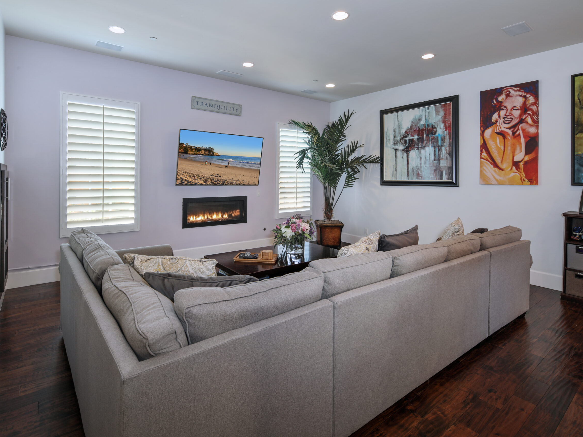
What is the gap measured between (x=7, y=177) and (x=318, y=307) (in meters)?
3.81

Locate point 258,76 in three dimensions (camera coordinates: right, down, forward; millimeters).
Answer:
(-495, -2100, 5025)

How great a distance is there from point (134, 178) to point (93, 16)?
6.21 ft

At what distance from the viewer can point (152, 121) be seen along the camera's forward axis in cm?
459

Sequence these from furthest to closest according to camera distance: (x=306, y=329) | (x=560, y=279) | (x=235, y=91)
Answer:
1. (x=235, y=91)
2. (x=560, y=279)
3. (x=306, y=329)

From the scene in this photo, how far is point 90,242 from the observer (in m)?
2.17

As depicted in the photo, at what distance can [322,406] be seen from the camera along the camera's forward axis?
1.49 metres

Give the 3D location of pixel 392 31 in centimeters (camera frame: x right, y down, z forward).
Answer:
(102, -190, 347)

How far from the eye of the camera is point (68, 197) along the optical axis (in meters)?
4.01

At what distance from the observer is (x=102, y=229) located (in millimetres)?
4234

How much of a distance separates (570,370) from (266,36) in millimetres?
3841

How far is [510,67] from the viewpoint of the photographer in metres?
4.33

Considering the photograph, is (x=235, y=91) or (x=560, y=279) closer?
(x=560, y=279)

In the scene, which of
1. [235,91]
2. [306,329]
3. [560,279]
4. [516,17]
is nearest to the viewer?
[306,329]

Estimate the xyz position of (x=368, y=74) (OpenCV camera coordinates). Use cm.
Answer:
(111, -207, 491)

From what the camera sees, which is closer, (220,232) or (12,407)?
(12,407)

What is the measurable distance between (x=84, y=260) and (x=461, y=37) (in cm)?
407

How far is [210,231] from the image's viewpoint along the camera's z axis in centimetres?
529

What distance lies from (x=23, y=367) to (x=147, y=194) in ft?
8.98

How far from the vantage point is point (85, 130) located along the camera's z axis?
4.06 m

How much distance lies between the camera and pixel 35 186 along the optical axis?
12.5ft

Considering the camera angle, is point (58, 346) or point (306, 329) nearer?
point (306, 329)

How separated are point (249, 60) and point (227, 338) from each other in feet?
13.0
